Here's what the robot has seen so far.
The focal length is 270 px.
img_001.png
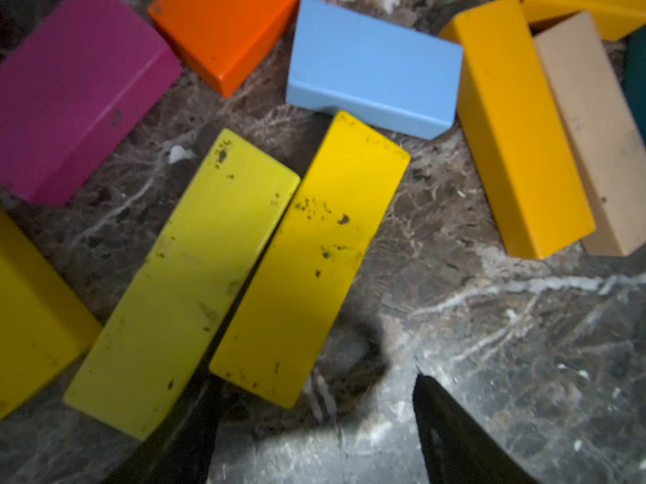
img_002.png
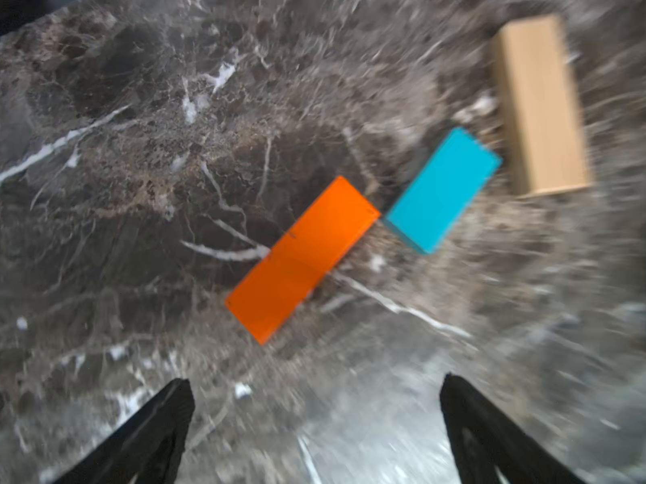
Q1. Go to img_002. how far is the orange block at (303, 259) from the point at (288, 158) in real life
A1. Somewhere around 59mm.

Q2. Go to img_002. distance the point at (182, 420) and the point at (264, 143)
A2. I'd say 133mm.

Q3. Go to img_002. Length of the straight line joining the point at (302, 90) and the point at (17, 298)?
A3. I get 206mm.

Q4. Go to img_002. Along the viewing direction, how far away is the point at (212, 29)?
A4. About 166mm.

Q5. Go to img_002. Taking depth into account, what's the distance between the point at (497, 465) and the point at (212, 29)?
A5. Roughly 231mm.

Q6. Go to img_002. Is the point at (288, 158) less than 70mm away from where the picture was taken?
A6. No.

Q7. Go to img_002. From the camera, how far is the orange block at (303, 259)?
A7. Roughly 143mm.

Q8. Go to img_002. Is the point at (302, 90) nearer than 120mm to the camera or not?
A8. No.

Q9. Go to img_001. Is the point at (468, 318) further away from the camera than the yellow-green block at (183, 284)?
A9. Yes.

